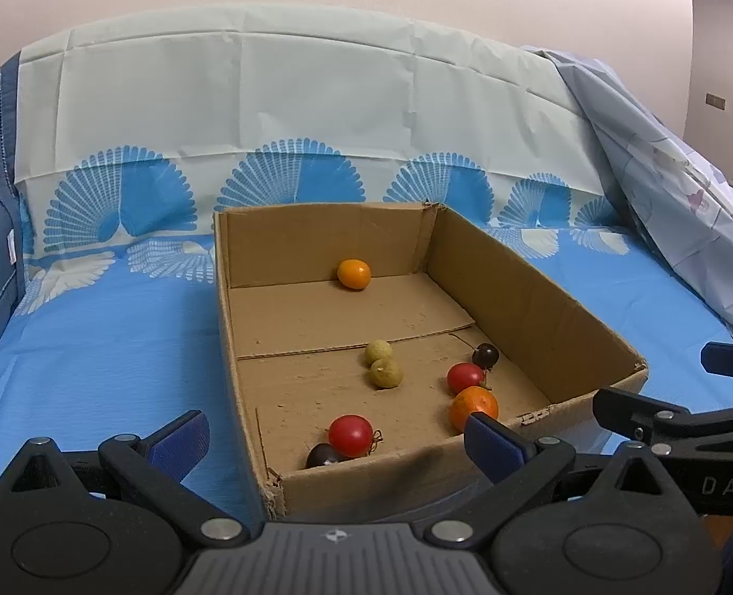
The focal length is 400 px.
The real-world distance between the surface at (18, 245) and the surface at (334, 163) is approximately 0.562 meters.
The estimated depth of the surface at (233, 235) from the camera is 0.422 meters.
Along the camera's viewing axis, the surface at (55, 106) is 0.427 meters out.
